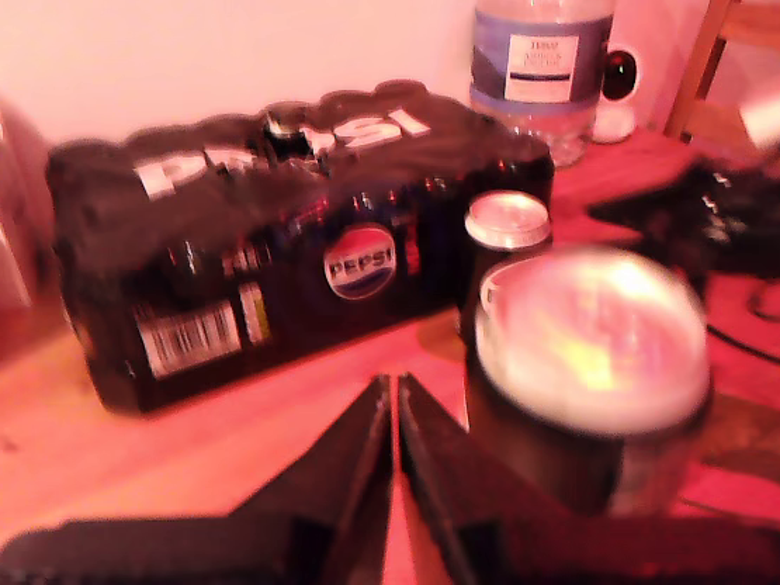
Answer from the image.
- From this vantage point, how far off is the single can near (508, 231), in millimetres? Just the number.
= 435
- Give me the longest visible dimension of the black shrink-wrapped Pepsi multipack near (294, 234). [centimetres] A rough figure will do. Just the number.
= 39
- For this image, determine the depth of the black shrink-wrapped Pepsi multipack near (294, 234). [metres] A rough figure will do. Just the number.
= 0.44
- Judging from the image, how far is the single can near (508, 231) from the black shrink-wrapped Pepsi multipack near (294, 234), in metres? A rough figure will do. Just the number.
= 0.15
